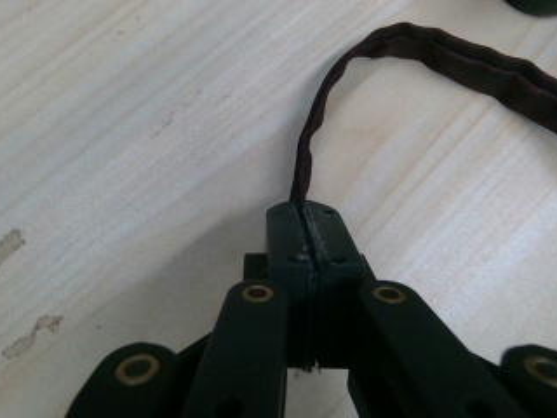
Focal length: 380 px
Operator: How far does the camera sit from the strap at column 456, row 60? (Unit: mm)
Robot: approx. 118mm
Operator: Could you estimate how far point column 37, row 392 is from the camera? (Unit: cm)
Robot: approx. 10.2cm
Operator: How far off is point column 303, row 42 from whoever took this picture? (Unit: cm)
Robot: approx. 12.1cm
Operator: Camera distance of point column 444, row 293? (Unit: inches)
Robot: approx. 4.5in
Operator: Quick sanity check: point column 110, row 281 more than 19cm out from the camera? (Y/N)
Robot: N
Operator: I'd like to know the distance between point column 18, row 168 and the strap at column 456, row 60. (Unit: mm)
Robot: approx. 137mm
